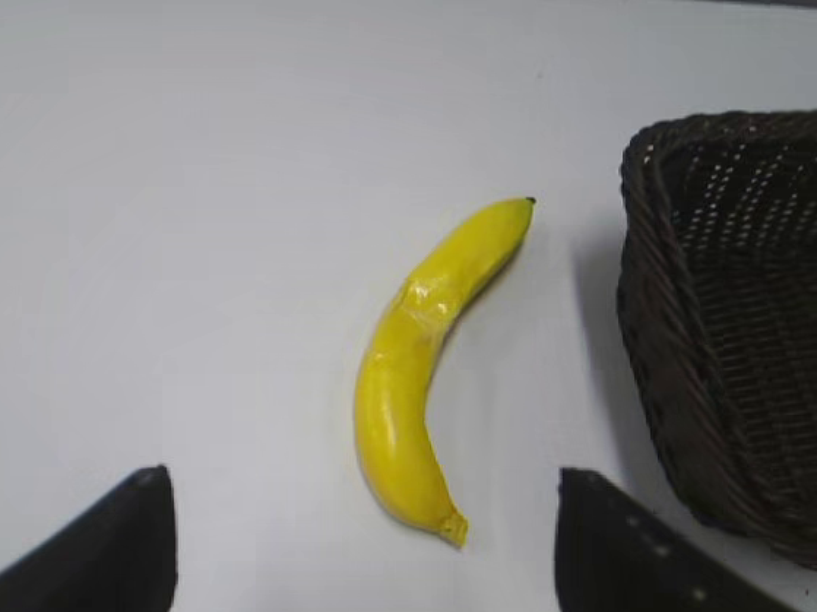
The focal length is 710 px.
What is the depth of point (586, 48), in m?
0.459
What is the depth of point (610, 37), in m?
0.464
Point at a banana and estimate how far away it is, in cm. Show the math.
Location: (418, 373)
Opposite edges: (399, 520), (459, 225)
Apparent size = √((459 - 399)² + (520 - 225)²) = 301 px
Actual size ≈ 15.5 cm
Depth = focal length × actual size / apparent size = 710 × 15.5 / 301 = 36.6 cm
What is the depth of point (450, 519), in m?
0.327
